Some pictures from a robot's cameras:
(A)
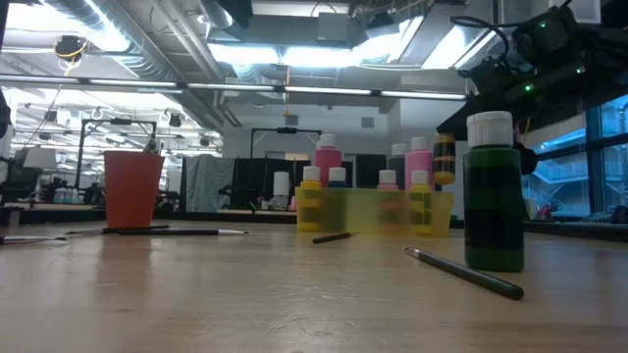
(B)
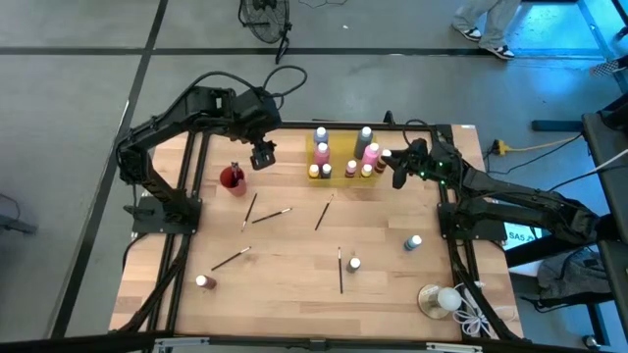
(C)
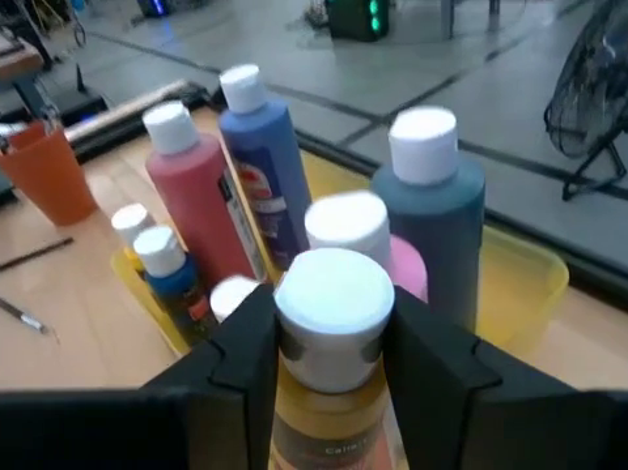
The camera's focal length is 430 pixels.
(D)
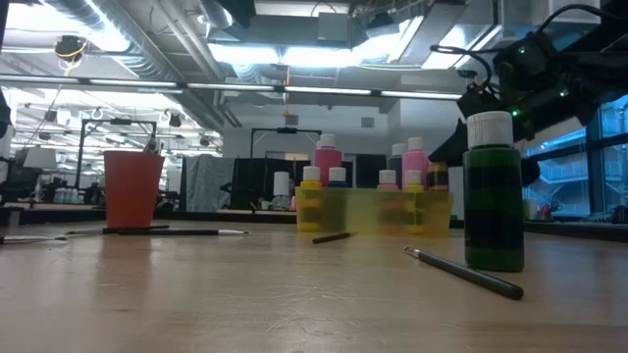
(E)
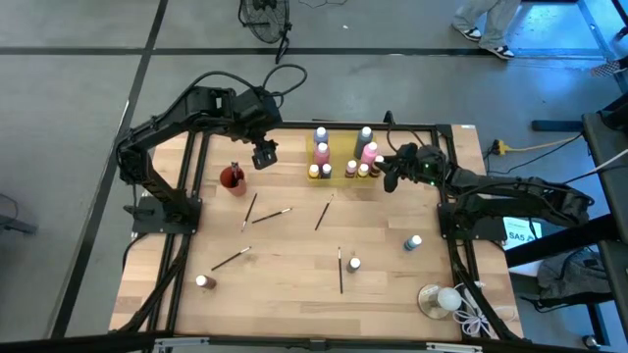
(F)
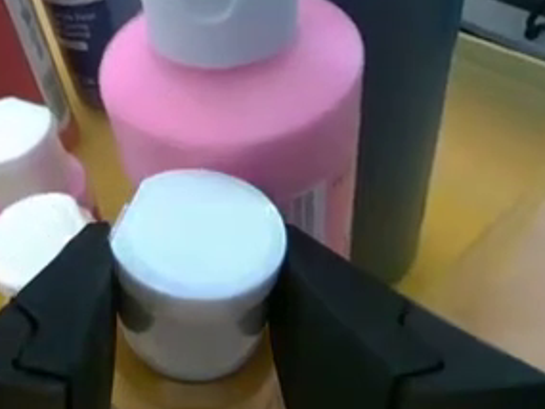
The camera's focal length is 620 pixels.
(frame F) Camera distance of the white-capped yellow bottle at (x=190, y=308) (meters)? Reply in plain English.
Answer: I'd estimate 0.09 m.
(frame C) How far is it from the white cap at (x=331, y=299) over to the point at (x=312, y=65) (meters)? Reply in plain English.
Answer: Approximately 3.42 m.
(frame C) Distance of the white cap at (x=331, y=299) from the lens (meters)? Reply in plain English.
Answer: Approximately 0.09 m.
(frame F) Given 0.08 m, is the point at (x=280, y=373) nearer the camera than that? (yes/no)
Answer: no
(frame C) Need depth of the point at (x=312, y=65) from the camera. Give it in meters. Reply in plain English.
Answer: Estimated at 3.25 m.
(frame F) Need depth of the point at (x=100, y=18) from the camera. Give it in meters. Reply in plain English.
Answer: 0.26 m from the camera.
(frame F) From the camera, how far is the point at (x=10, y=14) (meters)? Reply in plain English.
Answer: 0.22 m or so.
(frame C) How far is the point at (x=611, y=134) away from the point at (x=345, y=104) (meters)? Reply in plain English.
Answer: Best guess: 1.52 m.
